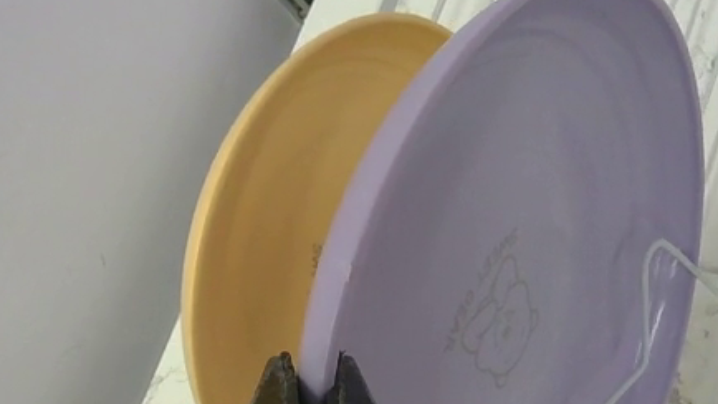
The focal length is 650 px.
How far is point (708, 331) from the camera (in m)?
0.285
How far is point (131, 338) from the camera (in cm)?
53.4
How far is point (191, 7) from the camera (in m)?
0.508
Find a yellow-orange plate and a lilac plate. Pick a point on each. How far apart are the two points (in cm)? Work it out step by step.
Yellow-orange plate: pixel (260, 207), depth: about 21.8 cm
Lilac plate: pixel (533, 224), depth: about 18.4 cm
Gap across the image: about 8.1 cm
Depth gap = 21.8 - 18.4 = 3.4 cm
Straight-line distance = sqrt(gap across the image^2 + depth gap^2) = sqrt(8.1^2 + 3.4^2) = 8.8 cm
